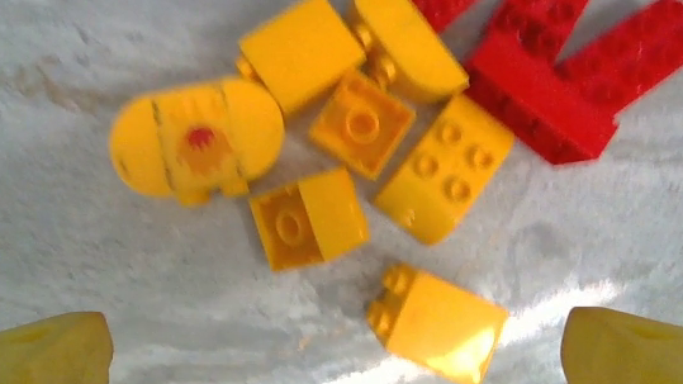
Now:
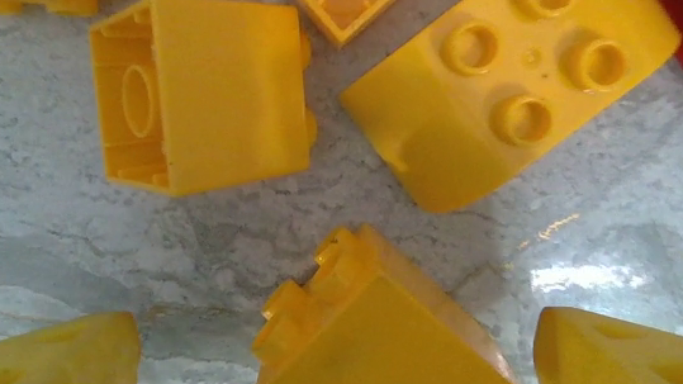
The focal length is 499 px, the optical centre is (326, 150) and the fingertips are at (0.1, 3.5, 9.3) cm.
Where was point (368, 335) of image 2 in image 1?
[424, 303]
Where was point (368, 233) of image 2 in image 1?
[405, 264]
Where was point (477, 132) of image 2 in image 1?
[440, 201]
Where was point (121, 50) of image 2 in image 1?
[273, 207]
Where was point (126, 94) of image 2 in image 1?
[280, 227]
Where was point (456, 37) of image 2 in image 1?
[420, 162]
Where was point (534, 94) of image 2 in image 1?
[460, 178]
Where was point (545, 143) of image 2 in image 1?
[471, 198]
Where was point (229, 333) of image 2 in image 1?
[347, 343]
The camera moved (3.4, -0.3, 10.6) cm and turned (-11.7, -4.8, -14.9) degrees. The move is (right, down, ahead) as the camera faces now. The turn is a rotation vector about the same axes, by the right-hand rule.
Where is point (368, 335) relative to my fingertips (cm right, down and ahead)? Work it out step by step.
In image 1: (424, 303)
Lens distortion: small
Without the rotation = (424, 303) rotated by (11.7, 4.8, 14.9) degrees = (434, 224)
Parallax in y = 224 - 335 = -111 px
Pixels from centre = 224 - 150 = 74 px
Depth = (focal length * move down - pixels from centre * move ahead) / parallax = (499 * (-0.3) - 74 * 10.6) / (-111) = (-149.7 - 784.4) / (-111) = -934.1 / (-111) = 8.4 cm
Right of the camera = (x - centre x) * depth / focal length = (368 - 326) * 8.4 / 499 = 0.7 cm
Down from the camera = (y - centre y) * depth / focal length = (335 - 150) * 8.4 / 499 = 3.1 cm
From the fingertips = (right, down, depth) - fingertips = (0.7, 3.1, 8.4) - (0.1, 3.5, 9.3) = (0.6, -0.4, -0.9) cm
Between the fingers? yes
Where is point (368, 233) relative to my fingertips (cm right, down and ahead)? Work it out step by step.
In image 1: (405, 264)
Lens distortion: small
Without the rotation = (405, 264) rotated by (11.7, 4.8, 14.9) degrees = (427, 184)
Parallax in x = 427 - 368 = 59 px
Pixels from centre = 427 - 326 = 101 px
Depth = (focal length * move right - pixels from centre * move ahead) / parallax = (499 * 3.4 - 101 * 10.6) / 59 = (1696.6 - 1070.6) / 59 = 626 / 59 = 10.6 cm
Right of the camera = (x - centre x) * depth / focal length = (368 - 326) * 10.6 / 499 = 0.9 cm
Down from the camera = (y - centre y) * depth / focal length = (233 - 150) * 10.6 / 499 = 1.8 cm
From the fingertips = (right, down, depth) - fingertips = (0.9, 1.8, 10.6) - (0.1, 3.5, 9.3) = (0.8, -1.7, 1.3) cm
Between the fingers? no
